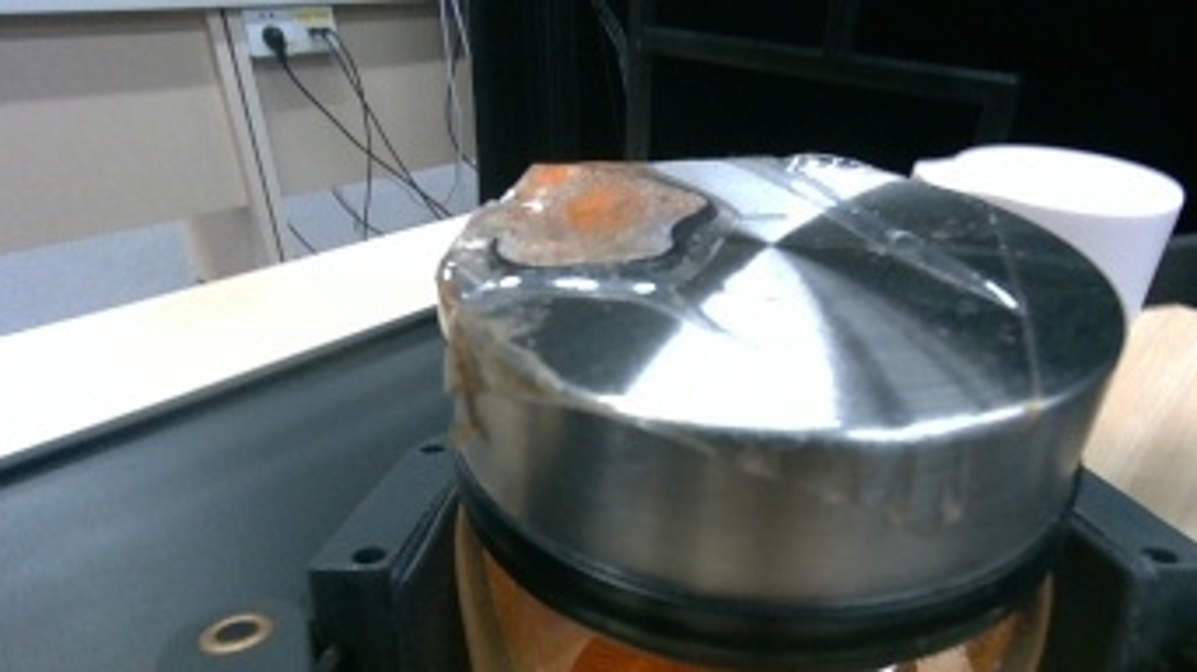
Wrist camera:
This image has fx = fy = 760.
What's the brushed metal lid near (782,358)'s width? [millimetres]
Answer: About 51 mm.
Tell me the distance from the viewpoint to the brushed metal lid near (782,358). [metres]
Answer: About 0.056 m.
